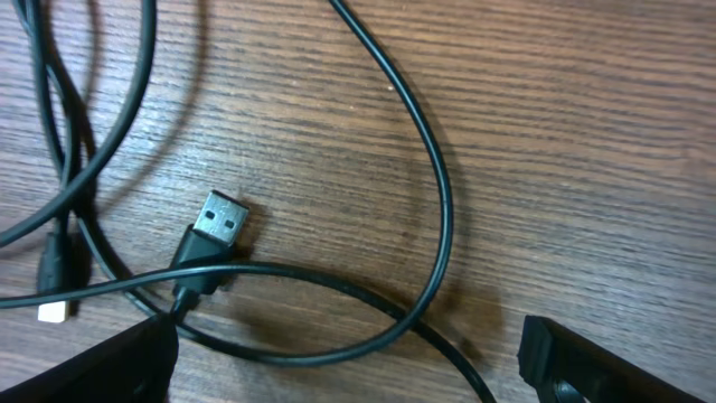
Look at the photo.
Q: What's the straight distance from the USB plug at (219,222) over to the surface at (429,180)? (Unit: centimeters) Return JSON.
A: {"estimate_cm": 6.3}
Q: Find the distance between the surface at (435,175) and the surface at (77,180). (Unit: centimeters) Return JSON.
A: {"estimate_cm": 11.0}
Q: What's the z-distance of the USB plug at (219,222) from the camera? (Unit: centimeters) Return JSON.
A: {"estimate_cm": 10.5}
